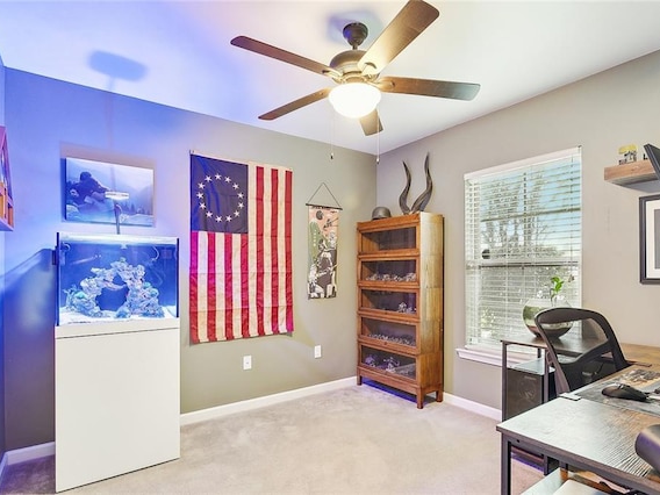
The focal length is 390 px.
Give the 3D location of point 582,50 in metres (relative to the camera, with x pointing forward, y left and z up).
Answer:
(2.32, -1.53, 1.19)

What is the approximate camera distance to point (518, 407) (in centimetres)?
250

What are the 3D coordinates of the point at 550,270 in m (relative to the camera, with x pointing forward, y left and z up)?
(2.93, -1.68, -0.17)

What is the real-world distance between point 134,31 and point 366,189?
2.74 meters

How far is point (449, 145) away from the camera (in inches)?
145

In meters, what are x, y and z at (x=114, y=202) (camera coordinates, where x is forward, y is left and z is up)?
(2.97, 1.60, 0.33)

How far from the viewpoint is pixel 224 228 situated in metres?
3.47

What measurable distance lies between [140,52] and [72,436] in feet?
7.59

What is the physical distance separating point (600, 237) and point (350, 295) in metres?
2.40

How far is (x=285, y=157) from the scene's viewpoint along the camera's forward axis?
3864 mm

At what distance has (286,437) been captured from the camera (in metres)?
2.93

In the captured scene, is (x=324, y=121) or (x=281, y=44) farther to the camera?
(x=324, y=121)

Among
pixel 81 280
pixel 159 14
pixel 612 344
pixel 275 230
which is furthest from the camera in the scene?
pixel 275 230

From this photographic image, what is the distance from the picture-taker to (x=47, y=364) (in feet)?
9.02

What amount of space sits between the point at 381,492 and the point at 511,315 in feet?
5.78

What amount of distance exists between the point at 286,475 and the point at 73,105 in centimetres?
292

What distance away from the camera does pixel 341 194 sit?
423 centimetres

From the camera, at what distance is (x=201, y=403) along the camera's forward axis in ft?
10.9

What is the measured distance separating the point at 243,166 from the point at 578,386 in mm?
2986

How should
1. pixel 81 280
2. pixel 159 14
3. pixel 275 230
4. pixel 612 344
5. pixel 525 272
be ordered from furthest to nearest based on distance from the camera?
pixel 275 230 > pixel 525 272 > pixel 81 280 > pixel 159 14 > pixel 612 344

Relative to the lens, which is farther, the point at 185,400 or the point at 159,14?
the point at 185,400

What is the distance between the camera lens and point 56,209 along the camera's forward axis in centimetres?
280

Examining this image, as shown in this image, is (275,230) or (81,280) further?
(275,230)
